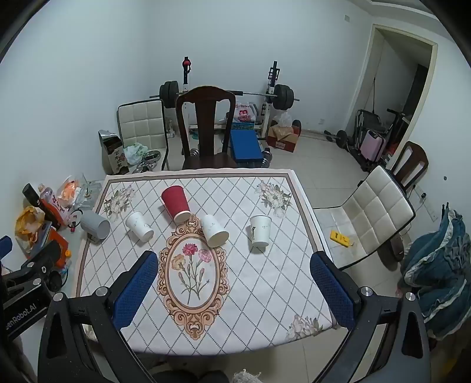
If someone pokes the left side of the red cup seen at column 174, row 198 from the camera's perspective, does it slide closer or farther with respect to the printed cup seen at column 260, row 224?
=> Closer
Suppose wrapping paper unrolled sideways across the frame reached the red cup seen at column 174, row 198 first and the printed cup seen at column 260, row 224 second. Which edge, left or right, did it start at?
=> Left
